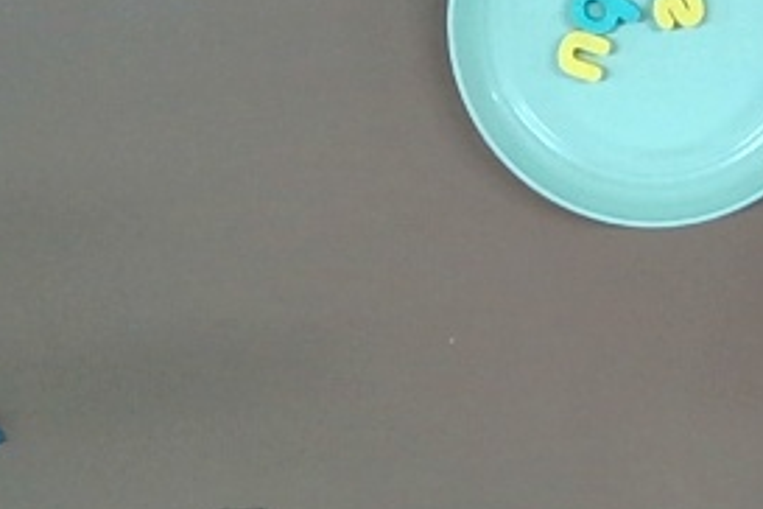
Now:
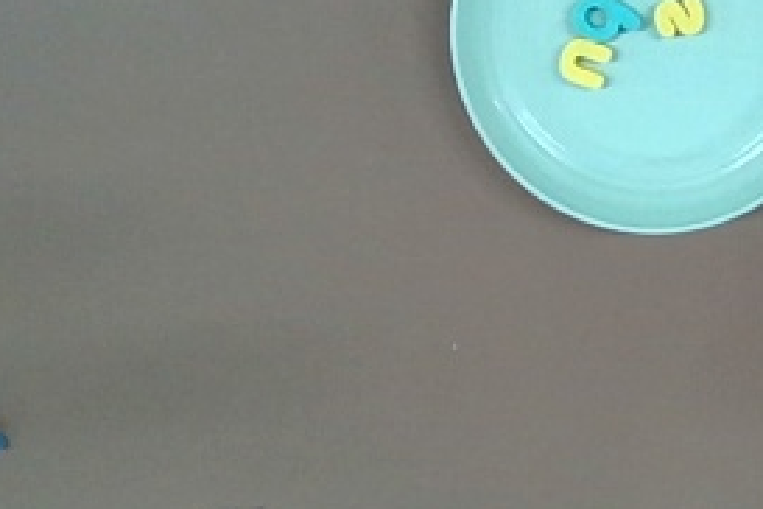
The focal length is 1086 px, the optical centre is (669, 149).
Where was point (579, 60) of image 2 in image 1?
[578, 52]
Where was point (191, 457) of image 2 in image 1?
[188, 451]
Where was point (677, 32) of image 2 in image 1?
[676, 24]
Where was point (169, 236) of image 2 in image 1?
[164, 229]
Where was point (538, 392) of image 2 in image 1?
[536, 387]
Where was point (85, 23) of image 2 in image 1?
[79, 15]
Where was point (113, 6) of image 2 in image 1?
out of view
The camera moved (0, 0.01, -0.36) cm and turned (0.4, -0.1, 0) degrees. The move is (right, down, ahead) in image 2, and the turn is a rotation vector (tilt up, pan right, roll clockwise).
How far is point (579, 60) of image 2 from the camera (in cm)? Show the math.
Match in image 1: (578, 52)
Lens distortion: small
Without the rotation = (578, 52) rotated by (-0.4, 0.1, 0) degrees = (580, 60)
Shift in x = 580 − 579 = 1 px, too small to triangulate
Depth by eye ≈ 54.4 cm
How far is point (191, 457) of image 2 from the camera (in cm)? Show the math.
Match in image 1: (188, 451)
Lens distortion: small
Without the rotation = (188, 451) rotated by (-0.4, 0.1, 0) degrees = (189, 459)
Shift in x = 189 − 191 = -2 px, too small to triangulate
Depth by eye ≈ 61.4 cm
